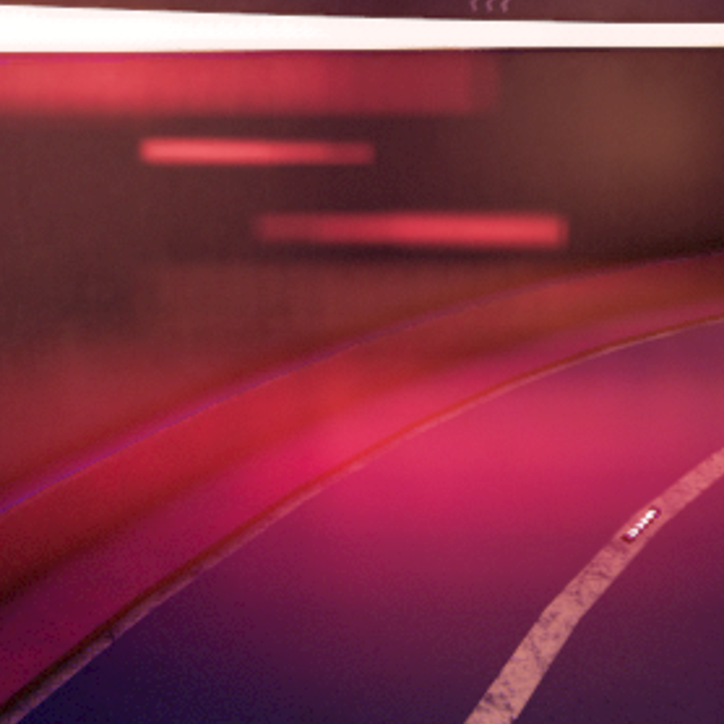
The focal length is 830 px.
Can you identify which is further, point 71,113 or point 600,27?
point 600,27

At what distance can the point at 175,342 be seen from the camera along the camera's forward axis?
15.4 m

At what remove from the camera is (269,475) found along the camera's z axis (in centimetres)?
1604

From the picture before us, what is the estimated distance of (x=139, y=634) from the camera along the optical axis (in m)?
12.3

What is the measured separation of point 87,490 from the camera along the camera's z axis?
13696 mm

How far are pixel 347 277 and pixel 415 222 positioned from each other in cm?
246

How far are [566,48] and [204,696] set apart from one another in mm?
18308

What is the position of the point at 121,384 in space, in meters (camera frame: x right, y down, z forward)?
(-4.14, 0.29, 14.49)

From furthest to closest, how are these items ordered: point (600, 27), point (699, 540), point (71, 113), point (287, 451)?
point (600, 27)
point (287, 451)
point (699, 540)
point (71, 113)

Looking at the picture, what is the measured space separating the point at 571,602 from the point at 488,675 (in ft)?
6.63

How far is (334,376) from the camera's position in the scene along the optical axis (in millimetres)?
18427

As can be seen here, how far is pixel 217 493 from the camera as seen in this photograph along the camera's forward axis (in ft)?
50.6

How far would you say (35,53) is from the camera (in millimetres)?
11719

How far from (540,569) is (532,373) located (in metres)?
7.80

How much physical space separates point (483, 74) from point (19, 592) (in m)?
15.1

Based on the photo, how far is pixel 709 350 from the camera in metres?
22.7

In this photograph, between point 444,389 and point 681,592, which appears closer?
point 681,592

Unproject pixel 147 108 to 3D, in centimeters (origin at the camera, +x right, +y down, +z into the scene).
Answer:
(-365, -431, 1341)

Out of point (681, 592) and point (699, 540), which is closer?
point (681, 592)

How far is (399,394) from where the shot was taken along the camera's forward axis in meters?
19.5

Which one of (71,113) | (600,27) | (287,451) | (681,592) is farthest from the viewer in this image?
(600,27)

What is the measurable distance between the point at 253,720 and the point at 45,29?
983 cm

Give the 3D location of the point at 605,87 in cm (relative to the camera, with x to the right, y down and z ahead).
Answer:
(697, -789, 2304)
